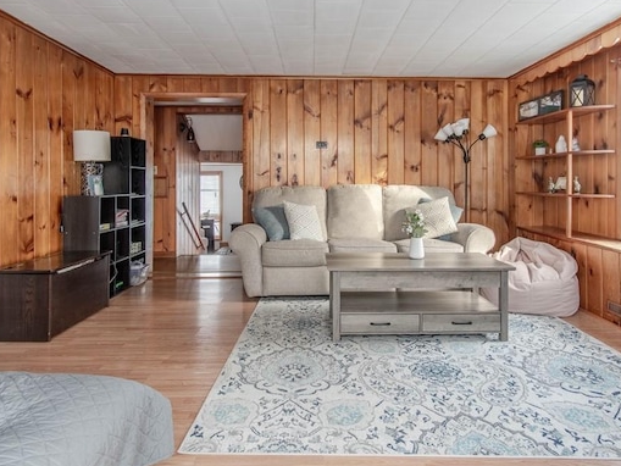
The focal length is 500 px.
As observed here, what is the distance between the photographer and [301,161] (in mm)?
5607

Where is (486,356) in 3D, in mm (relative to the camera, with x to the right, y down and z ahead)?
(1053, 741, 2959)

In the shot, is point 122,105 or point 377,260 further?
point 122,105

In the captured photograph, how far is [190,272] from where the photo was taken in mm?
5842

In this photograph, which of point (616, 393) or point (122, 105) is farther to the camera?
point (122, 105)

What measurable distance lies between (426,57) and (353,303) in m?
2.62

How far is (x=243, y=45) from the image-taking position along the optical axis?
433 cm

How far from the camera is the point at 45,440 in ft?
3.67

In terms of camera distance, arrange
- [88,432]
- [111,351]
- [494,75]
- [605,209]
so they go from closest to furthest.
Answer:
[88,432] < [111,351] < [605,209] < [494,75]

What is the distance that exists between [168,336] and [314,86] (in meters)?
3.32

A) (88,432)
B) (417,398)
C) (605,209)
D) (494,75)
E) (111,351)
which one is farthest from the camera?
(494,75)

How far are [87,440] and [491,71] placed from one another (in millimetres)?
5210

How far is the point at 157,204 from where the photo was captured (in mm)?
7075

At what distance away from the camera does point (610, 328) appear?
3551 millimetres

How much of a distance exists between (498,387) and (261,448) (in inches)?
50.2

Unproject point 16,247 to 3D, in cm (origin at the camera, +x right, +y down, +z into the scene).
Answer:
(-220, 10, 375)

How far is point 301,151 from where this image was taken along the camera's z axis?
5.60 metres

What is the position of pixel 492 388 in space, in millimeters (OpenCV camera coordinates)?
(917, 784, 2492)

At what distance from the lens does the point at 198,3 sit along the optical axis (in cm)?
332

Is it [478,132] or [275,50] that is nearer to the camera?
[275,50]

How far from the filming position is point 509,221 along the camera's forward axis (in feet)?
18.6

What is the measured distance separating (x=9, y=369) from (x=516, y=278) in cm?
357

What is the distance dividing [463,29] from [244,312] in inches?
112
